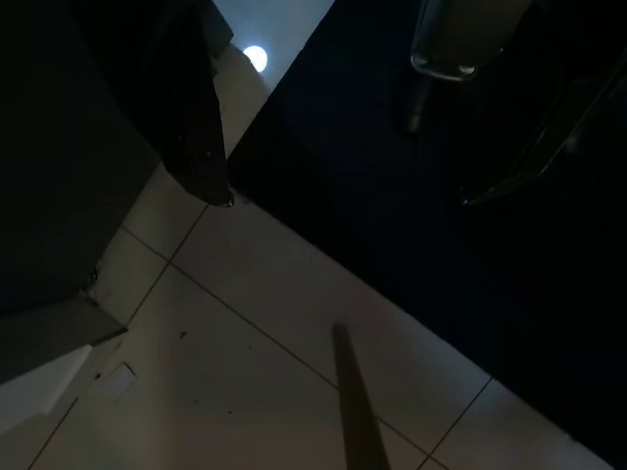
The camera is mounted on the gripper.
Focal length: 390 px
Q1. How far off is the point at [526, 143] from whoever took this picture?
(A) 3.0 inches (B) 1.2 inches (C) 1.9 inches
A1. (A) 3.0 inches

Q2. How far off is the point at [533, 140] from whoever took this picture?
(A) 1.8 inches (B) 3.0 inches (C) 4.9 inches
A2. (B) 3.0 inches

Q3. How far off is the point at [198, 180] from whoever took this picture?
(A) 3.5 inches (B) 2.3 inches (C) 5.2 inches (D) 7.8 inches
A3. (A) 3.5 inches

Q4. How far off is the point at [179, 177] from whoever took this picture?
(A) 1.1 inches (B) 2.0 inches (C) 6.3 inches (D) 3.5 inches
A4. (D) 3.5 inches

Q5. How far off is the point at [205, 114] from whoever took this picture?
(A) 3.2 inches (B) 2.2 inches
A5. (A) 3.2 inches

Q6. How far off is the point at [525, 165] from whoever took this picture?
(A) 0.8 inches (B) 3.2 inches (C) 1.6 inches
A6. (B) 3.2 inches

